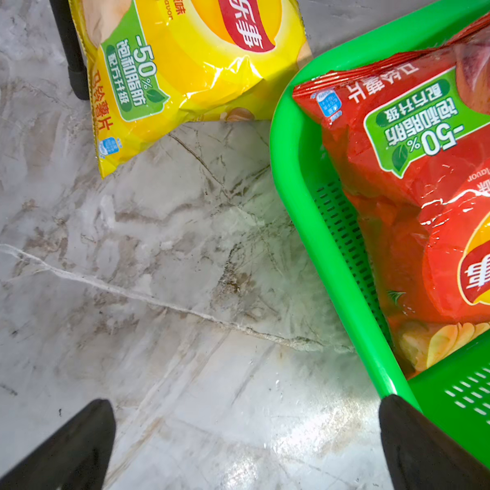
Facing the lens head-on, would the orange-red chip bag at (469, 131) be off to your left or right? Left
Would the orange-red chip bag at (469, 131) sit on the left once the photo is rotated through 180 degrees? Yes
